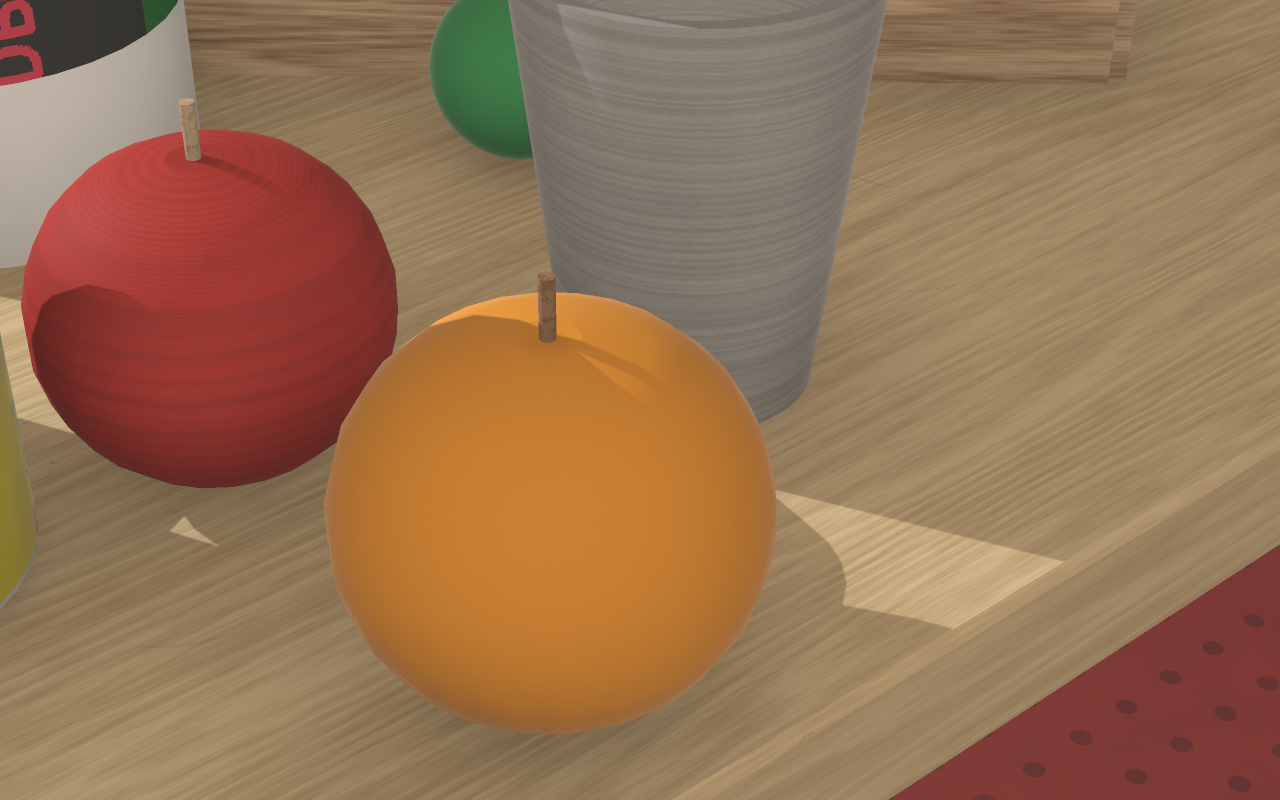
<question>What depth does the camera see the surface at (744, 623) at?</question>
<answer>The surface at (744, 623) sits about 306 mm away.</answer>
<question>Estimate how far from the lens the surface at (1081, 89) is.</question>
<answer>Close to 496 mm.</answer>
<question>Would the surface at (625, 225) be more than 900 mm from the camera in this shot? Yes or no?</question>
<answer>No.</answer>
<question>Please tell me the depth of the surface at (209, 383) as seen from the camera.</question>
<answer>Its depth is about 333 mm.</answer>
<question>Compare the depth of the surface at (183, 55) and the surface at (411, 695); which is closer to the camera?</question>
<answer>The surface at (411, 695) is closer to the camera.</answer>
